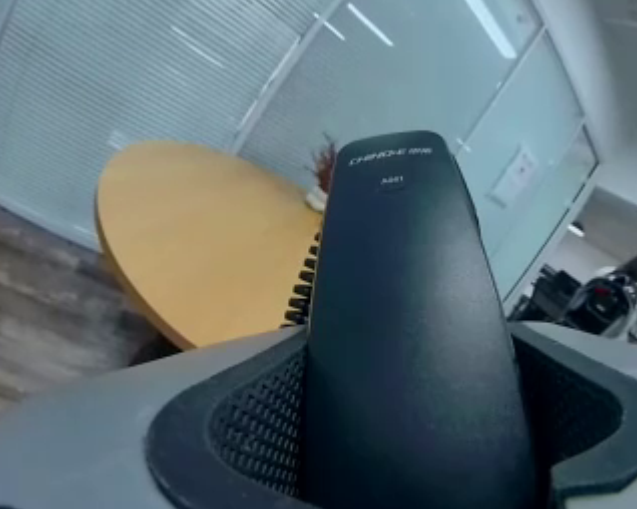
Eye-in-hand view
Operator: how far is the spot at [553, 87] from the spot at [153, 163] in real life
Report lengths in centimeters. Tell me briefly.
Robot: Straight line: 227.9cm.
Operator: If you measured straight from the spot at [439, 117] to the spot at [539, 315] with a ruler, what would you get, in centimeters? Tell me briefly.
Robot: Close to 179.7cm.
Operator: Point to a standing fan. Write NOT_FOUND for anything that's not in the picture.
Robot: NOT_FOUND
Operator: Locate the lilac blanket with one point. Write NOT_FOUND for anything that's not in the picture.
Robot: NOT_FOUND
